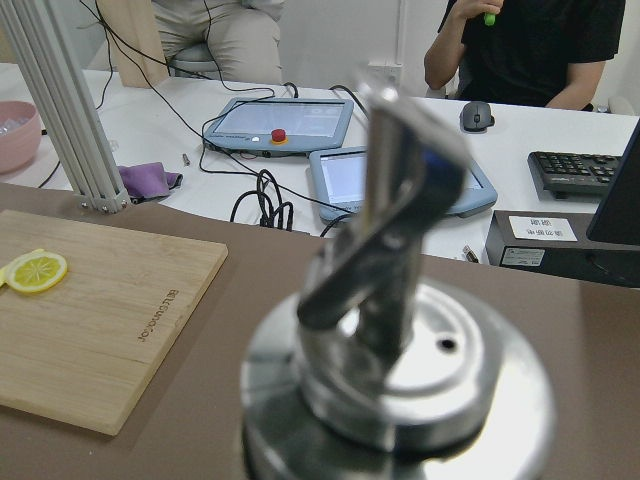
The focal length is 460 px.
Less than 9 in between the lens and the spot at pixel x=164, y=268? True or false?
False.
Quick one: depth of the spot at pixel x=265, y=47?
55.6 in.
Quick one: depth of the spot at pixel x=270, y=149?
35.9 in.
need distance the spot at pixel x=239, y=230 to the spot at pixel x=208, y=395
9.2 in.
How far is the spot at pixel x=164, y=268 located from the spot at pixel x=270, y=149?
17.6 in.
